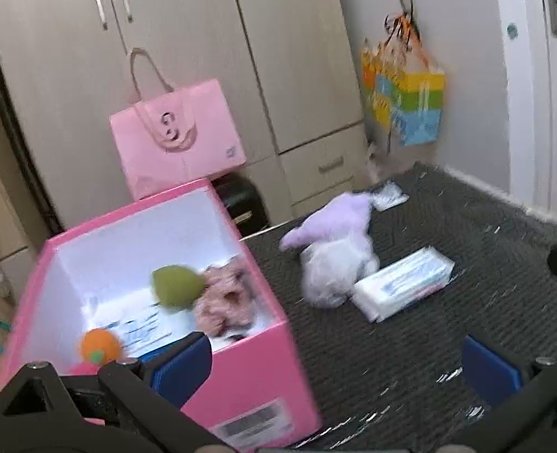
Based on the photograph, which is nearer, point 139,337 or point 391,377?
point 391,377

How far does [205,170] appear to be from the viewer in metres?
1.063

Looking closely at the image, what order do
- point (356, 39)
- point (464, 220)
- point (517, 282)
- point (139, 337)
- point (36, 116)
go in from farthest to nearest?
point (356, 39)
point (36, 116)
point (464, 220)
point (139, 337)
point (517, 282)

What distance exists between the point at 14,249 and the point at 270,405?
126.1 centimetres

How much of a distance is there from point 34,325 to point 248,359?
226 mm

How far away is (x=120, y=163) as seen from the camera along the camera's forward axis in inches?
43.74

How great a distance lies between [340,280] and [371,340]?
63 mm

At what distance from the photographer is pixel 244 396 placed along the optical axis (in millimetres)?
224

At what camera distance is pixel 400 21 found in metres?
0.940

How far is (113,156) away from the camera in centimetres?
109.8

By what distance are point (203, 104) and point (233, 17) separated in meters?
0.296

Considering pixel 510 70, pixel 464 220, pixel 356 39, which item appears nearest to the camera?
pixel 464 220

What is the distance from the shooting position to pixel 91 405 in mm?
85

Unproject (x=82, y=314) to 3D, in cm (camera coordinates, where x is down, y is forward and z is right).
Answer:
(10.3, 45.1, -24.0)

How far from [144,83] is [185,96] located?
5.43 inches

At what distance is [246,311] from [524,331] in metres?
0.245

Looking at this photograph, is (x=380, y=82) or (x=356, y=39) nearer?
(x=380, y=82)

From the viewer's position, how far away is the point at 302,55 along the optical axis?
48.31 inches

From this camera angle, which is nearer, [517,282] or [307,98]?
[517,282]

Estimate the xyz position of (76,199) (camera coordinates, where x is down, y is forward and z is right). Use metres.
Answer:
(-0.081, 1.091, -0.589)

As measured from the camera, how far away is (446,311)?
33.5 cm

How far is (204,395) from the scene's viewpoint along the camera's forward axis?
8.45 inches

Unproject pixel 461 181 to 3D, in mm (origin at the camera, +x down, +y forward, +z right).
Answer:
(-64, 528, 252)
